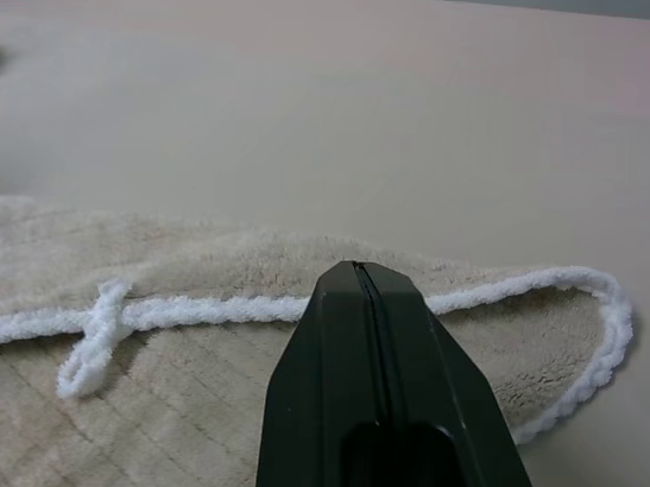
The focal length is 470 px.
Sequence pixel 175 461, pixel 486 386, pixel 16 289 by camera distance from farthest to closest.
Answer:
pixel 16 289 → pixel 175 461 → pixel 486 386

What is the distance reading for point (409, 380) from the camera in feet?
0.206

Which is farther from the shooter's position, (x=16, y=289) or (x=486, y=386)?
(x=16, y=289)

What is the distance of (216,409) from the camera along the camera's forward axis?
15.8cm

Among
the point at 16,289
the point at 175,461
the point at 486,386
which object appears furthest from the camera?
the point at 16,289

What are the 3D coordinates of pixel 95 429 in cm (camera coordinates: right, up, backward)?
(-7.7, -6.3, -15.6)

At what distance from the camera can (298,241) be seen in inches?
8.49

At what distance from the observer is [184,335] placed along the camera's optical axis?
178 mm

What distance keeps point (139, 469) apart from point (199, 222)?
0.121 metres

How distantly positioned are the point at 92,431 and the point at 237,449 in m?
0.051

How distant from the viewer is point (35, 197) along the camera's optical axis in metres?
0.263

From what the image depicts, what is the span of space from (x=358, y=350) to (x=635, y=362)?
157 millimetres

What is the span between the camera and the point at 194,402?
0.160 metres

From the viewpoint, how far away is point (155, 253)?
0.708 ft

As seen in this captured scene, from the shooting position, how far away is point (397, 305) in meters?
0.075

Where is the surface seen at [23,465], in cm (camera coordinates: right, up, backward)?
(-9.9, -7.3, -15.1)

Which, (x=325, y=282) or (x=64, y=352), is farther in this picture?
(x=64, y=352)

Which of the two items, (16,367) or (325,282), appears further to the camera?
(16,367)

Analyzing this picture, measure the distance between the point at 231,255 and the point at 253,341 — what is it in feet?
0.151

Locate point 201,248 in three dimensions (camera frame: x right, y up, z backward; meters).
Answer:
(-0.057, -0.002, -0.212)

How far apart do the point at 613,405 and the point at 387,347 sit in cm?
13.9

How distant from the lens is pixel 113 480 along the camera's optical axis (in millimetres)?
144

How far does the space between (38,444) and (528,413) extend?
166 mm
